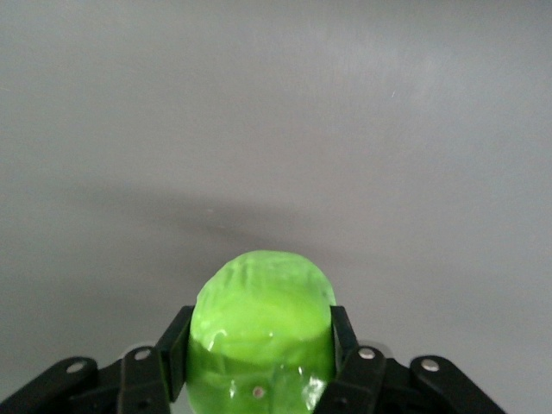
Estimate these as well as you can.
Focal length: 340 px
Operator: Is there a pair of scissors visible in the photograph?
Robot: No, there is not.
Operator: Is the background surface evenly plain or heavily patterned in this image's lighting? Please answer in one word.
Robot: Plain
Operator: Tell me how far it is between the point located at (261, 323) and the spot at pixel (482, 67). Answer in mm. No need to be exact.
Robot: 378 mm
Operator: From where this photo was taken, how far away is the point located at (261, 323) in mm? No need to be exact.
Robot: 126 mm
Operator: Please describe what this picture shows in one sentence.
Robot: A shiny, bright green rounded object is held between the two black jaws of a gripper in front of a plain grey surface.
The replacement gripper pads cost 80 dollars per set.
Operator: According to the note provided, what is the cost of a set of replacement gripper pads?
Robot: 80 dollars
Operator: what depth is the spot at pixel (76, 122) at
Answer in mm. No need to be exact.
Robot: 397 mm
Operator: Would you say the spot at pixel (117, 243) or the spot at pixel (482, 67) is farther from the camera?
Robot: the spot at pixel (117, 243)
